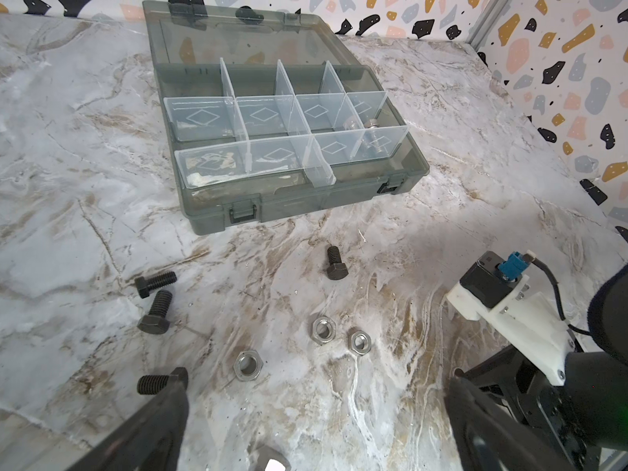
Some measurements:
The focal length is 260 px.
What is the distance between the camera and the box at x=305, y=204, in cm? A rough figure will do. Around 30 centimeters
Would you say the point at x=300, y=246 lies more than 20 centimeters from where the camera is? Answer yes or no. Yes
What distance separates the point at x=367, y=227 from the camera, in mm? Around 339 millimeters
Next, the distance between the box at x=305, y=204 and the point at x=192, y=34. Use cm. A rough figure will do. Around 34 centimeters
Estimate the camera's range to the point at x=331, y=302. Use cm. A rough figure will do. Around 28 centimeters
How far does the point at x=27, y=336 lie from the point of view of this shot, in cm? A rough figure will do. Around 22 centimeters
